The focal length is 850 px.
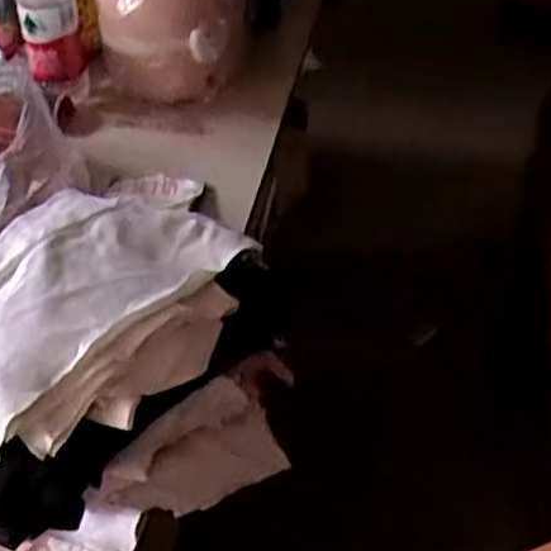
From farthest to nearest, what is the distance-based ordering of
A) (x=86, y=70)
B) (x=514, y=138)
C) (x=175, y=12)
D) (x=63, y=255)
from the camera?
(x=514, y=138)
(x=86, y=70)
(x=175, y=12)
(x=63, y=255)

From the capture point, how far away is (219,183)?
2.956 ft

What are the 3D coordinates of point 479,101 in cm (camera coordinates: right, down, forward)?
(33.7, -28.8, 143.1)

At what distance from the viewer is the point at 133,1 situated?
83.2cm

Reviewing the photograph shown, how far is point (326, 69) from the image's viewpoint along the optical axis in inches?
62.74

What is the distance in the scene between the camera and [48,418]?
488 mm

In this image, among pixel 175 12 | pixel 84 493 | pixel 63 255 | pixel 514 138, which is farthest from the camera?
pixel 514 138

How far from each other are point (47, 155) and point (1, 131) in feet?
0.235

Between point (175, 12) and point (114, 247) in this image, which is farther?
point (175, 12)

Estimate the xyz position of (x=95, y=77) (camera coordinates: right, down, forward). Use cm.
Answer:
(-20.7, -22.8, 96.0)

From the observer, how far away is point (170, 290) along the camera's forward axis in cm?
54.6

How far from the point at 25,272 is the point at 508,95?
104.3 centimetres

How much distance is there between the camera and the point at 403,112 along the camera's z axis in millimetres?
1489

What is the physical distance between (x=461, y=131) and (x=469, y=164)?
9.0cm

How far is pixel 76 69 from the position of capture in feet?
3.004

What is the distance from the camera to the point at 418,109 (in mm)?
1481

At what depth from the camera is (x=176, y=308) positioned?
550mm

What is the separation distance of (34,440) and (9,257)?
0.140 meters

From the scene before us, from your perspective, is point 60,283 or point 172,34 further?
point 172,34

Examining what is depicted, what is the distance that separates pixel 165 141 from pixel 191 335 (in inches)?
14.87

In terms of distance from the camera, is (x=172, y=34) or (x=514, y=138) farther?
(x=514, y=138)

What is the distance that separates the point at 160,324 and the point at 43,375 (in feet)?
0.262

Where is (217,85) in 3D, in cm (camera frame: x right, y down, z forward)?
(-6.1, -20.0, 88.7)
